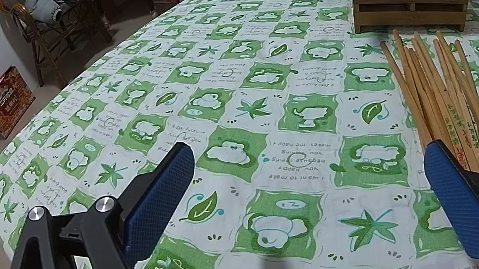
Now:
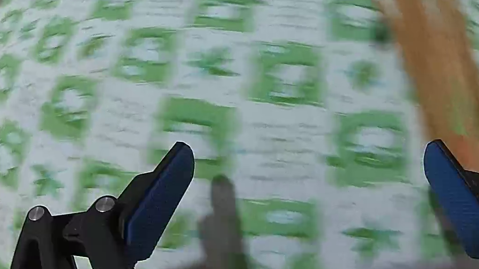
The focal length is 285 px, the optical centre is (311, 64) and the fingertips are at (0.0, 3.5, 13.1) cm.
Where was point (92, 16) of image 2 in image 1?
[168, 81]
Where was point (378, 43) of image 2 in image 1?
[385, 90]
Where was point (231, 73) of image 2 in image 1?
[267, 113]
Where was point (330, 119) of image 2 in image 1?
[339, 141]
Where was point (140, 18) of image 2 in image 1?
[204, 82]
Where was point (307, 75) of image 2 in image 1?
[323, 113]
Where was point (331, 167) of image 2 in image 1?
[335, 172]
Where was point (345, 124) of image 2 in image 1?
[351, 144]
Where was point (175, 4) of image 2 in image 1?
[231, 75]
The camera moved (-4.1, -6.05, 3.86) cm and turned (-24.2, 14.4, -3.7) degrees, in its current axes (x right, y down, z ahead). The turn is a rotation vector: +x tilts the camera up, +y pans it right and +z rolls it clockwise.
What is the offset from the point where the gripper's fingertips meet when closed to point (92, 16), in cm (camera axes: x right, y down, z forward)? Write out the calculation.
In image 1: (168, 81)
Lens distortion: too large to triangulate
Depth ~ 16.7 cm
Right of the camera ~ -16.5 cm
Down from the camera ~ -3.7 cm
Offset = (right, down, depth) - fingertips = (-16.5, -3.7, 16.7) - (0.0, 3.5, 13.1) = (-16.5, -7.2, 3.6) cm
If I closed now, would that point be between the fingertips? no
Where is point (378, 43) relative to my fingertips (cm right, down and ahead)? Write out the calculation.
In image 1: (385, 90)
Lens distortion: small
Without the rotation = (385, 90) rotated by (24.2, -14.4, 3.7) degrees = (315, -31)
Shift in y = -31 - 43 = -74 px
Pixels from centre = -31 - 64 = -95 px
Depth = (focal length * move down - pixels from centre * move ahead) / shift = (285 * (-6.05) - (-95) * 3.86) / (-74) = (-1724.25 - (-366.7)) / (-74) = -1357.55 / (-74) = 18.3 cm
Right of the camera = (x - centre x) * depth / focal length = (378 - 311) * 18.3 / 285 = 4.3 cm
Down from the camera = (y - centre y) * depth / focal length = (43 - 64) * 18.3 / 285 = -1.3 cm
Offset = (right, down, depth) - fingertips = (4.3, -1.3, 18.3) - (0.0, 3.5, 13.1) = (4.3, -4.8, 5.2) cm
If I closed now, would that point be between the fingertips? no
